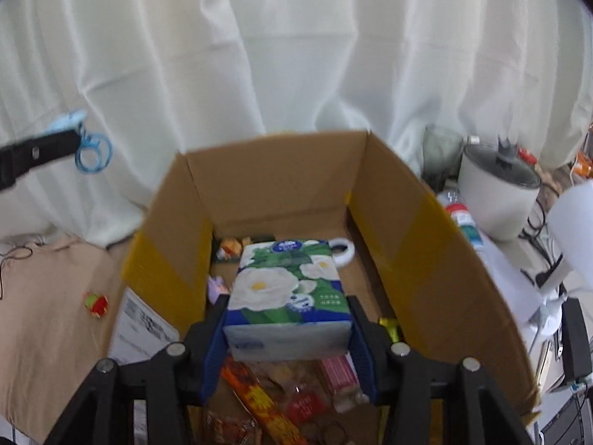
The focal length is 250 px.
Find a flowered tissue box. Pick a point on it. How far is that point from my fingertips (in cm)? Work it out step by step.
Where the fingertips would meet: at (289, 305), depth ≈ 12.9 cm
Flowered tissue box: at (287, 297), depth ≈ 10.8 cm
Forward = object depth - fingertip depth = 10.8 - 12.9 = -2.1 cm
Right of the fingertips ≈ -0.1 cm
Down from the fingertips ≈ -0.9 cm
Distance = √(forward² + right² + down²) = √((-2.1)² + (-0.1)² + (-0.9)²) = 2.3 cm
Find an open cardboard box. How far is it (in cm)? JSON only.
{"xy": [444, 252], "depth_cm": 17.4}
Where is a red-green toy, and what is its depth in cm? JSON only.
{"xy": [96, 304], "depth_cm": 30.4}
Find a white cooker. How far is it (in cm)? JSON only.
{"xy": [498, 194], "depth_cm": 29.8}
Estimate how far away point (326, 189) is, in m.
0.35
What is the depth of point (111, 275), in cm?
37.0
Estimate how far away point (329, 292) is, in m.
0.11
